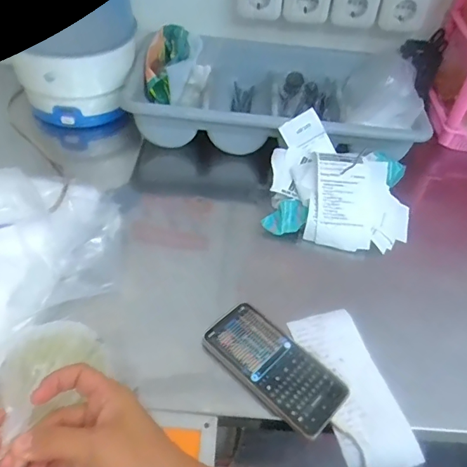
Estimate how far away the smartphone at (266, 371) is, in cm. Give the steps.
Edges: (217, 321), (332, 417)
Real size across the view ≈ 17.6 cm
Size in pixels = √((332 − 217)² + (417 − 321)²) = 150 px
Focal length ≈ 470 px
Distance from the camera = focal length × real size / size in pixels = 470 × 17.6 / 150 = 55.1 cm
